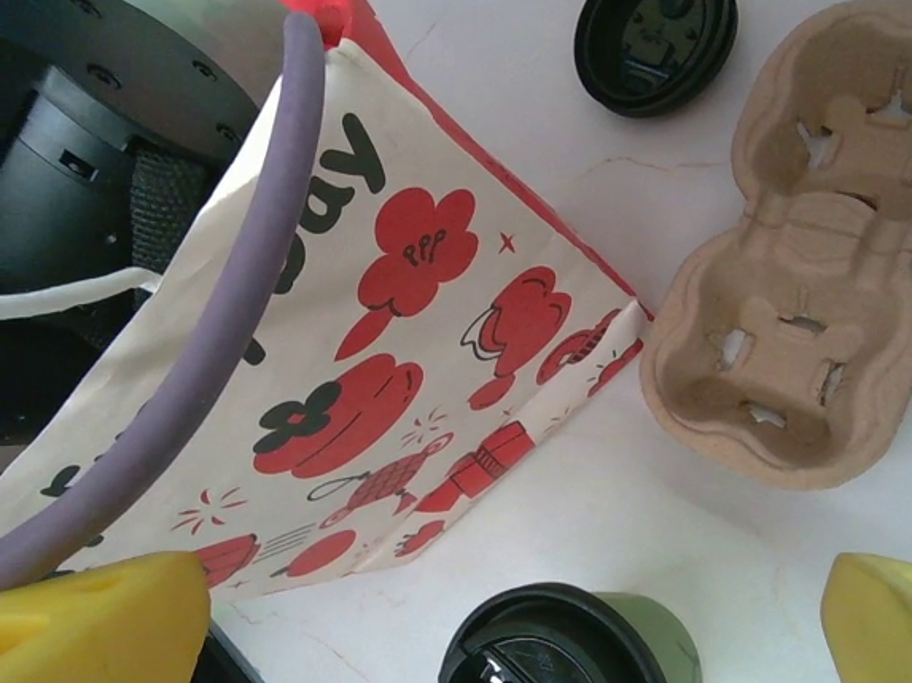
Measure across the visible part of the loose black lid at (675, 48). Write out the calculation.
Physical span: about 9.2 cm
Edges: (573, 48), (731, 48)
Apparent span = 731 - 573 = 158 px
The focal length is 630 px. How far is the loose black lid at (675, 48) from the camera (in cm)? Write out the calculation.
Depth = focal length * physical span / apparent span = 630 * 9.2 / 158 = 36.7 cm
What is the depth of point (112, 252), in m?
0.138
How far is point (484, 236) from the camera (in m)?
0.186
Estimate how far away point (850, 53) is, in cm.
28.1
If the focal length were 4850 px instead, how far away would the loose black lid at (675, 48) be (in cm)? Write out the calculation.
Depth = focal length * physical span / apparent span = 4850 * 9.2 / 158 = 282.4 cm
